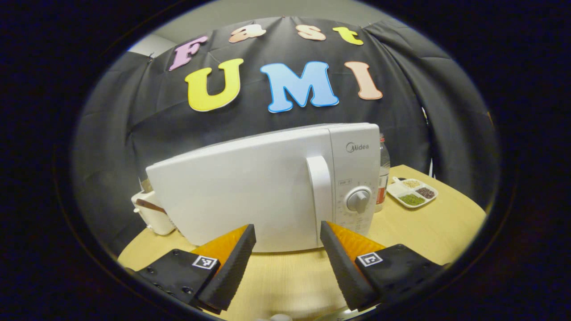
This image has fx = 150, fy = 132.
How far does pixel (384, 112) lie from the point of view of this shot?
About 653 mm
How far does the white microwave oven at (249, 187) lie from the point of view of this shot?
About 193 mm
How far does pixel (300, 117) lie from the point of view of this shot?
About 694 mm
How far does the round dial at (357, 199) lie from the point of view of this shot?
About 195 mm
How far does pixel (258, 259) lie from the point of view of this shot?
About 245 mm
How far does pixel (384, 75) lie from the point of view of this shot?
About 600 mm
